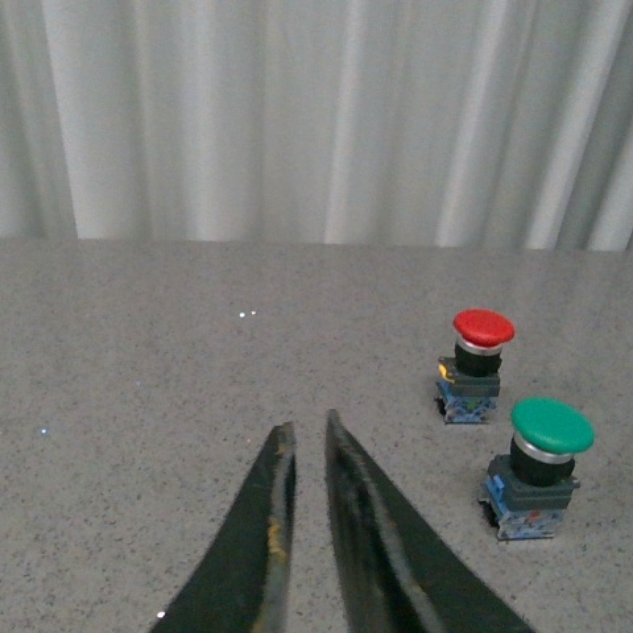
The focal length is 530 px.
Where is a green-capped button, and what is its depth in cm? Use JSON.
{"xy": [555, 427], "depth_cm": 25.7}
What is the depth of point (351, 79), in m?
0.581
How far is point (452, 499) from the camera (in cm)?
31.1
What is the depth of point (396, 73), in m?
0.580
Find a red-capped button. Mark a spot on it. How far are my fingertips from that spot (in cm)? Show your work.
Where the fingertips would meet: pixel (297, 435), depth ≈ 10.2 cm
Red-capped button: pixel (484, 329), depth ≈ 33.6 cm
Forward = object depth - fingertip depth = 33.6 - 10.2 = 23.4 cm
Right of the fingertips ≈ 14.1 cm
Down from the fingertips ≈ -1.8 cm
Total distance = √(forward² + right² + down²) = √(23.4² + 14.1² + (-1.8)²) = 27.4 cm
